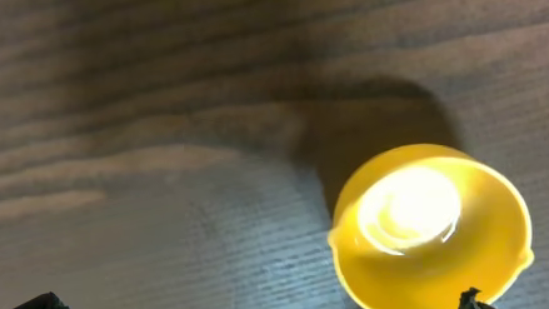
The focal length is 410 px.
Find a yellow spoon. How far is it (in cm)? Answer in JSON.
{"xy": [430, 235], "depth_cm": 16.2}
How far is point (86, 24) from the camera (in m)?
0.156
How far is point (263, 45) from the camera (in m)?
0.155
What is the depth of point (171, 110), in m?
0.161
